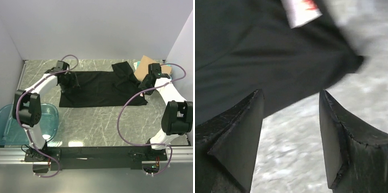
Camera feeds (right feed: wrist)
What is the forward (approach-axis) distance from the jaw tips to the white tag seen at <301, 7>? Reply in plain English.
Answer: The gripper's remaining advance to be level with the white tag seen at <301, 7> is 0.102 metres.
